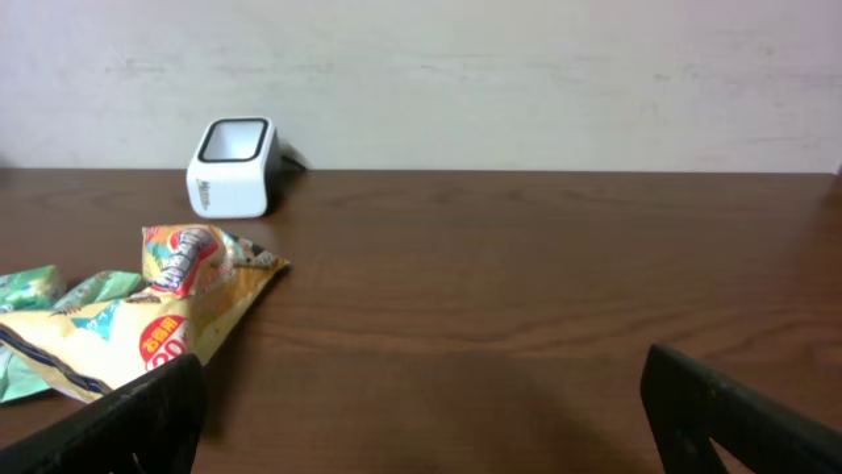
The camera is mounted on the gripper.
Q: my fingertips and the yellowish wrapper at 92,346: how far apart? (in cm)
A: 21.9 centimeters
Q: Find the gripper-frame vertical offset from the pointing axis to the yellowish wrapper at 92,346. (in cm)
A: 7.7 centimeters down
